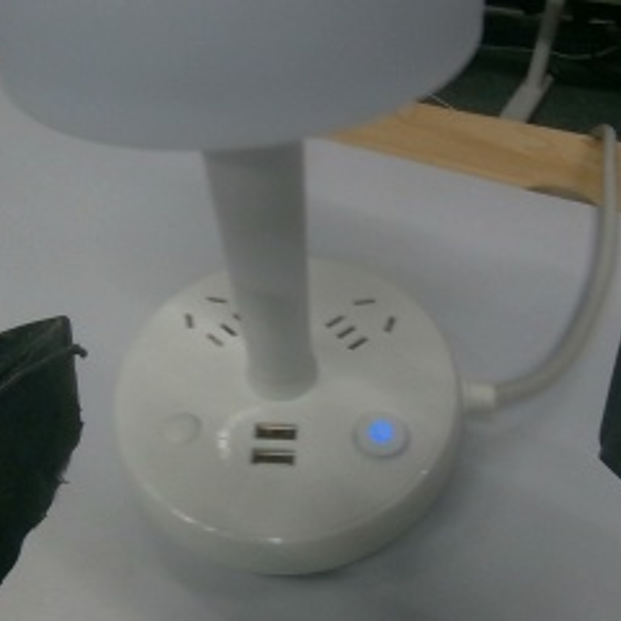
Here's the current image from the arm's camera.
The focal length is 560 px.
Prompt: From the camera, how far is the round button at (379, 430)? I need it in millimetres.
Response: about 171 mm

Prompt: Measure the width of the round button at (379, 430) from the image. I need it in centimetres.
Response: about 1.5 cm

